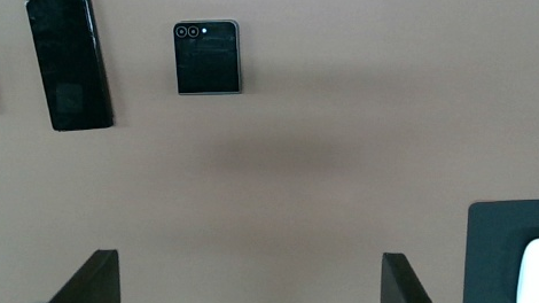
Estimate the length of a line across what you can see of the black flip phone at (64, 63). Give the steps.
Physical size ≈ 7.5 cm
Edge pixels: (40, 68), (101, 56)
Size in pixels = √((101 − 40)² + (68 − 56)²) = 62 px
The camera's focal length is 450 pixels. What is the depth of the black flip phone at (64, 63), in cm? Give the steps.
Depth = focal length × physical size ÷ size in pixels = 450 × 7.5 ÷ 62 = 54.4 cm
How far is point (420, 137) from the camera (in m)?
0.526
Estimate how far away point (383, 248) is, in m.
0.562
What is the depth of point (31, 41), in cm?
51.0
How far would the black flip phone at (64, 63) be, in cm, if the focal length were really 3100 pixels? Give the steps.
Depth = focal length × physical size ÷ size in pixels = 3100 × 7.5 ÷ 62 = 375.0 cm
